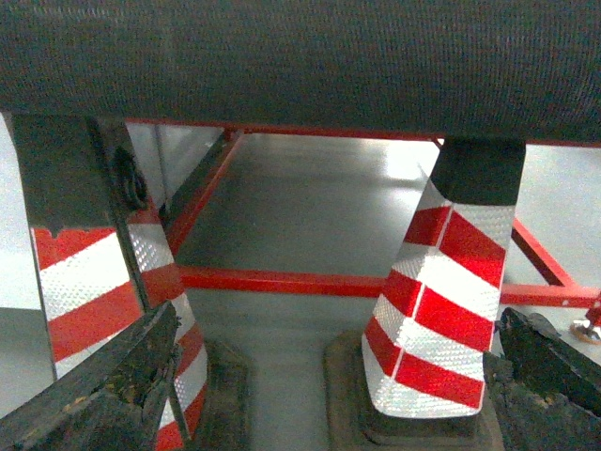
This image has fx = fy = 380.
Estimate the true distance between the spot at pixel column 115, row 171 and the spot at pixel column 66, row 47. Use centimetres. about 32.0 cm
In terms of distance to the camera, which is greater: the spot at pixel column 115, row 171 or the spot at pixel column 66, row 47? the spot at pixel column 115, row 171
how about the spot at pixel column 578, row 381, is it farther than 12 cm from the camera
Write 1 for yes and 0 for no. 0
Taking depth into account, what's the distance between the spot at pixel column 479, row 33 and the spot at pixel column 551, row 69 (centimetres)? about 3.0 cm
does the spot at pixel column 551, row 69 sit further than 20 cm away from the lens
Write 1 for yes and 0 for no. 0
